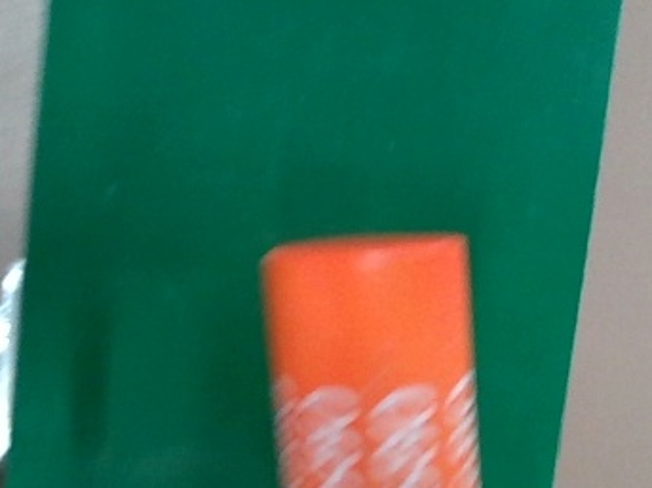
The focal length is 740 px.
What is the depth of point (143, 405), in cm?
18.6
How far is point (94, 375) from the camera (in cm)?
18.2
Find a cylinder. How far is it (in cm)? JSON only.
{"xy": [369, 316], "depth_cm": 14.8}
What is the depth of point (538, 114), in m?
0.201
